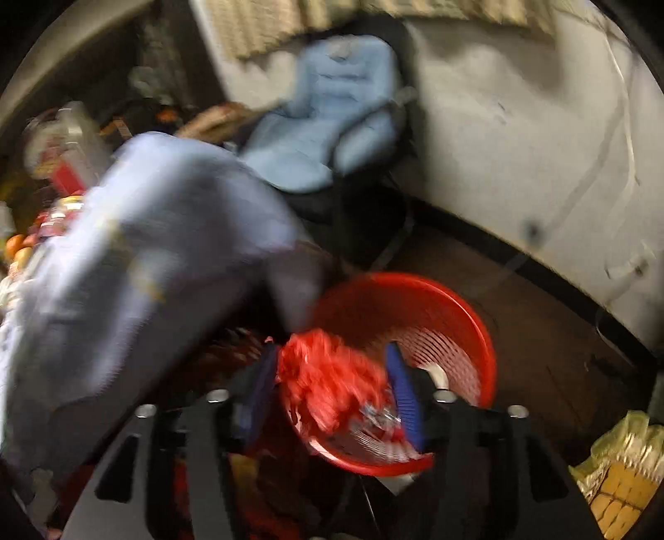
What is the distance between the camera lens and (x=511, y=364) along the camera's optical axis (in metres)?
0.661

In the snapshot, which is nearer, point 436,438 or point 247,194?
point 436,438

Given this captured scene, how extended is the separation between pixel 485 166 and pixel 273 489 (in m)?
0.946

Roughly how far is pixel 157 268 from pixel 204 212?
46 millimetres

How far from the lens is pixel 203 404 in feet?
0.227

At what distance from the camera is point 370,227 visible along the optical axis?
3.648 ft

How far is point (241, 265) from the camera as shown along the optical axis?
0.572 ft

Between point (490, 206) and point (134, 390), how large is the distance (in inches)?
39.34

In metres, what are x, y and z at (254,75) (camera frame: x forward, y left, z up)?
(1.047, 0.452, 1.177)

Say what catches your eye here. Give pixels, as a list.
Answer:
- red mesh waste basket [469,320]
- red foam net [328,378]

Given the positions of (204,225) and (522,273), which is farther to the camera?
(522,273)

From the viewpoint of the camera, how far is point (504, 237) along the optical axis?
784 mm

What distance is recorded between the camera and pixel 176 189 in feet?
0.414

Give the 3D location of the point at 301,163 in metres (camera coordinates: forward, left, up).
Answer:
(0.677, 0.093, 0.345)

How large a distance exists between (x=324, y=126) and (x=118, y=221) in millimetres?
851

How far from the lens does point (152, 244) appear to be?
0.409ft

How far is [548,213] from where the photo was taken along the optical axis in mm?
572

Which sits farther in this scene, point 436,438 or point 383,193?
point 383,193
